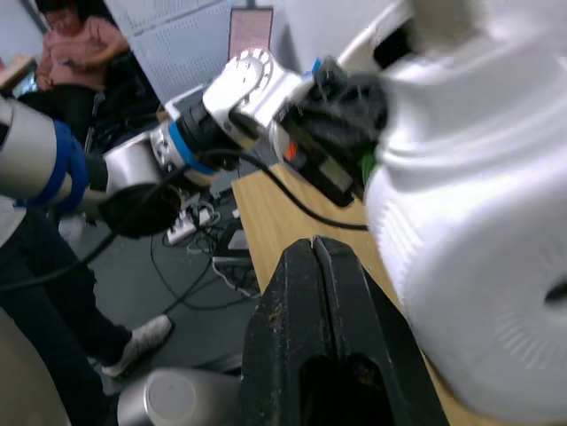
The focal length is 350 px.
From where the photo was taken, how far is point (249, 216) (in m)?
0.568

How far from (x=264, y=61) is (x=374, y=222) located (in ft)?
0.701

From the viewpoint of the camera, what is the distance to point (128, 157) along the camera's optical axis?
299 mm

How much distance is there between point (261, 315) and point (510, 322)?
0.156 feet

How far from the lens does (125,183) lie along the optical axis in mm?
288

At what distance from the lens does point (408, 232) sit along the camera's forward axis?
0.070 m

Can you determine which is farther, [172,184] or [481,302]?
[172,184]

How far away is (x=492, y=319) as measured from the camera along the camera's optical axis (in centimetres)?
6.6

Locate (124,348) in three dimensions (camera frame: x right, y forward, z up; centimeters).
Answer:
(-51.7, 113.5, -44.4)

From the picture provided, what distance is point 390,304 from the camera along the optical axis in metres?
0.068

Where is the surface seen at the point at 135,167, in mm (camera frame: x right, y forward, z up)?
(-125, 295, 37)

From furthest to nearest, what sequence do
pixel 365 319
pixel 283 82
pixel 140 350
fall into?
1. pixel 140 350
2. pixel 283 82
3. pixel 365 319

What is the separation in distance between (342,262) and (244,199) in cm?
53.9

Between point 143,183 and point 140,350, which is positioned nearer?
point 143,183

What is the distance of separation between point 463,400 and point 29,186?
28.9 centimetres

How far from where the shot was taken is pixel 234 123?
273 millimetres

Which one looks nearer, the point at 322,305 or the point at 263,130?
the point at 322,305

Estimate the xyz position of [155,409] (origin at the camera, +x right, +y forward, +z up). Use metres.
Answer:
(-0.129, 0.351, -0.199)

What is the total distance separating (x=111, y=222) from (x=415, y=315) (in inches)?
11.30

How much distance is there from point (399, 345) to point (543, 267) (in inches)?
1.30

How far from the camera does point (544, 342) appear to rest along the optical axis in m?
0.066

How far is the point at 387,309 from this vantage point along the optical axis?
66mm

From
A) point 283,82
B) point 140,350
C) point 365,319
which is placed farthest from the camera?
point 140,350
